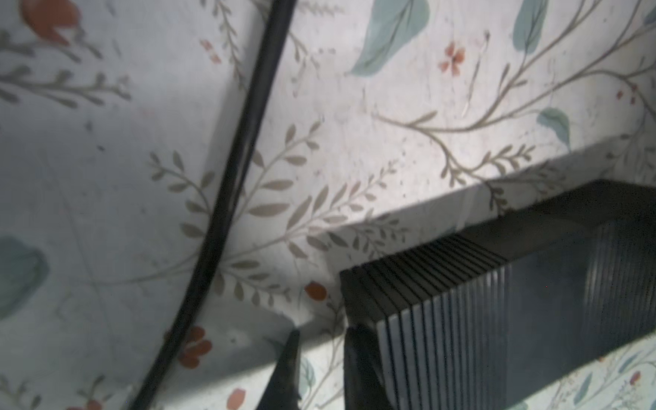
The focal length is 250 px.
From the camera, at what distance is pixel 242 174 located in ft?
0.254

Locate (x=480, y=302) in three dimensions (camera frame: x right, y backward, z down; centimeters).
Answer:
(5.0, -8.4, 3.0)

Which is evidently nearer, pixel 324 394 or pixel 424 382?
pixel 424 382

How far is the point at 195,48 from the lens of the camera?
0.066 metres

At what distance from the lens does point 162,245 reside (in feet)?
0.248

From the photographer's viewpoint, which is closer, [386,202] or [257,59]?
[257,59]

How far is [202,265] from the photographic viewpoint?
7.9 centimetres

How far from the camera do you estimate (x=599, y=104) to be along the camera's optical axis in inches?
4.59

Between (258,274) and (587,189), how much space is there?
152 mm

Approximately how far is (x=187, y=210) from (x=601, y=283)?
6.03 inches

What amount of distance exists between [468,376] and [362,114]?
0.092 m

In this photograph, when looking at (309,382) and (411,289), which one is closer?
(411,289)

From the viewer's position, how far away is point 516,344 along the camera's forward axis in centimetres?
9.4

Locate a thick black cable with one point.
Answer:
(235, 170)

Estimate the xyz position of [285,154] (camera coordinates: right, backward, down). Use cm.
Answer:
(-1.4, -8.0, -1.5)

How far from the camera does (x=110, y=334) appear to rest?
3.03 inches

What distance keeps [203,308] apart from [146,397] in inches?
1.34

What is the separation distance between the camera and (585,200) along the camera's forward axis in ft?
0.367
